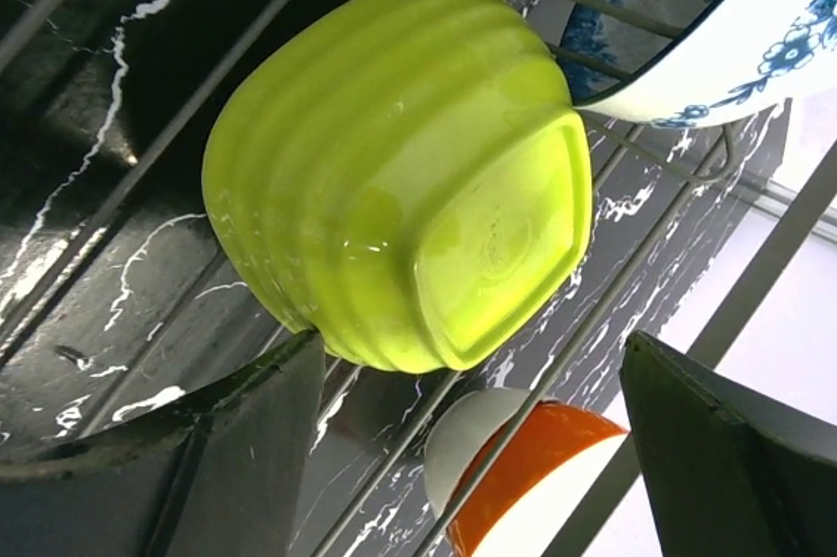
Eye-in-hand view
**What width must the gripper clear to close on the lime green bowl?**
roughly 8.9 centimetres

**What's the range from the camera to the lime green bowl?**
11.2 centimetres.

